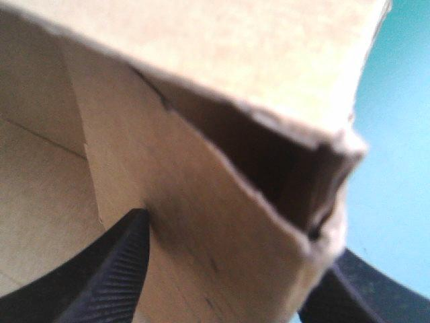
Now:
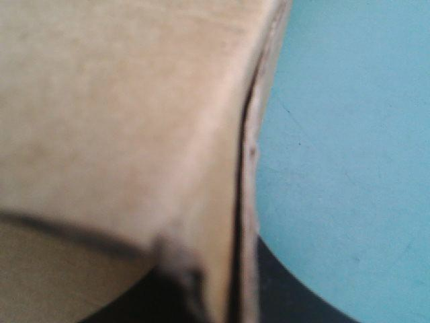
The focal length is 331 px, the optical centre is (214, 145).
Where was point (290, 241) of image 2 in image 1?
out of view
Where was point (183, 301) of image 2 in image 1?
on the gripper
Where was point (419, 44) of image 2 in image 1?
out of view
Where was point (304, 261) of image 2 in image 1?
out of view
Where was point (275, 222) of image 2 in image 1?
out of view
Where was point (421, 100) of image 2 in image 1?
out of view
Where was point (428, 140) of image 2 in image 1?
out of view
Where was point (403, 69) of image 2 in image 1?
out of view
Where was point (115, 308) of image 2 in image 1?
on the gripper
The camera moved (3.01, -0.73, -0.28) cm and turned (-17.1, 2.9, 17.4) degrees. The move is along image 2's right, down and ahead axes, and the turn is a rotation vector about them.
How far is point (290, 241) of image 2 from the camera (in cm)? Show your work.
Same point in image 1: out of view, so can't triangulate
Depth by eye ≈ 23.6 cm
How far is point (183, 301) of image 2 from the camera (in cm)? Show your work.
Same point in image 1: it moves with the camera, so can't triangulate
Depth by eye ≈ 6.7 cm
